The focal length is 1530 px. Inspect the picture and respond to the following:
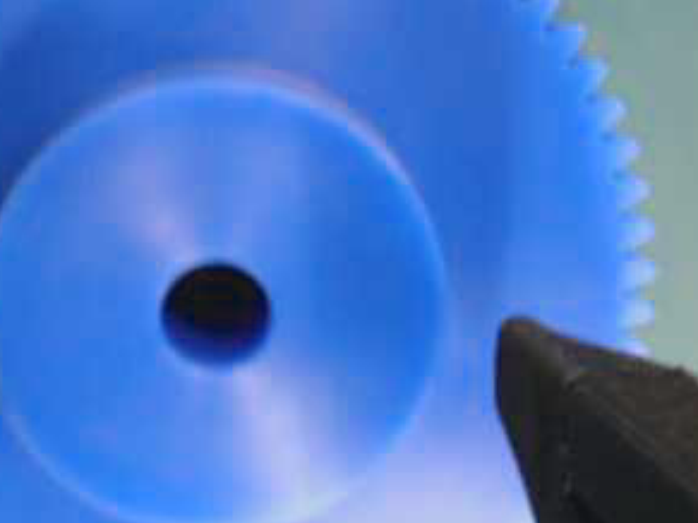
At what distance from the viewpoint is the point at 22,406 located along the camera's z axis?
0.163m

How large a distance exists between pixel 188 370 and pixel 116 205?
19mm

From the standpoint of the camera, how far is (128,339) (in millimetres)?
162

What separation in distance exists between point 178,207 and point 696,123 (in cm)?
6.5

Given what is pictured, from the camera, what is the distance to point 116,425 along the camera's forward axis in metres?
0.164

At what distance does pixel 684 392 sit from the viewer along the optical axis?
0.134 m

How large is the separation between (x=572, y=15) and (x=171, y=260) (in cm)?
5.7

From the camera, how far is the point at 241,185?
6.36 inches

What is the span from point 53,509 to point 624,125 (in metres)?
0.080

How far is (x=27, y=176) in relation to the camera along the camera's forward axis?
15.8 cm

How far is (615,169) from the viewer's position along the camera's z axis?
0.568 feet

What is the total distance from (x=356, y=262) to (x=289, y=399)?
1.6 cm

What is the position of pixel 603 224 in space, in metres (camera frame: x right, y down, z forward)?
(0.028, -0.004, 0.173)

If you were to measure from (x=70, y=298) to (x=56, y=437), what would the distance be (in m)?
0.015

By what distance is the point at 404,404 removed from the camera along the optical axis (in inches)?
6.53

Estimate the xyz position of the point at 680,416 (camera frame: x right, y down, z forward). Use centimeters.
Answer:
(2.7, 1.3, 12.7)

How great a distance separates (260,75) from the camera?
16.3 centimetres

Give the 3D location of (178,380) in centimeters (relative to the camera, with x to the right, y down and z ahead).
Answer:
(-1.8, 1.3, 16.3)
